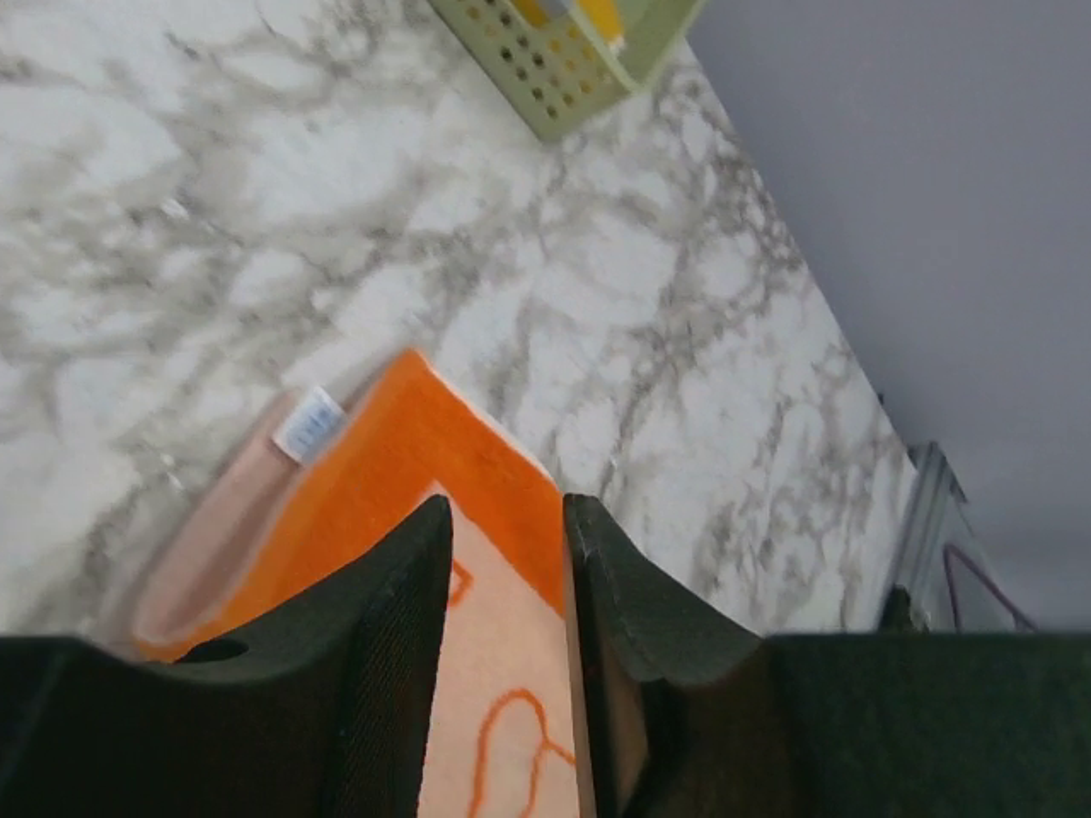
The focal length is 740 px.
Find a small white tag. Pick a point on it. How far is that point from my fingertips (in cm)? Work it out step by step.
Where the fingertips would meet: pixel (505, 510), depth ≈ 14.9 cm
Small white tag: pixel (307, 421), depth ≈ 33.6 cm
Forward = object depth - fingertip depth = 33.6 - 14.9 = 18.7 cm
Right of the fingertips ≈ -9.9 cm
Down from the fingertips ≈ -1.7 cm
Straight-line distance = √(forward² + right² + down²) = √(18.7² + (-9.9)² + (-1.7)²) = 21.2 cm
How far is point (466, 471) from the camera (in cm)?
36.7
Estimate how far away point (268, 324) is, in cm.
33.3
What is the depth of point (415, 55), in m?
0.432
